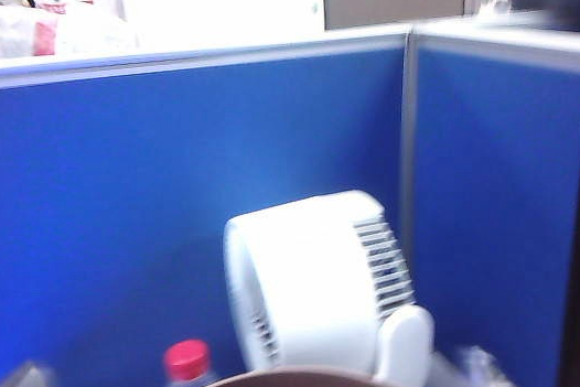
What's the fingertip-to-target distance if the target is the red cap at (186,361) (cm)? 36.1 cm
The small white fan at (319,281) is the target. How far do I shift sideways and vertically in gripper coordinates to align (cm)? 1.9 cm to the right / 24.0 cm down
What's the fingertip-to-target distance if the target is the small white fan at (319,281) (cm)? 36.5 cm
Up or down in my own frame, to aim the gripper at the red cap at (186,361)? down
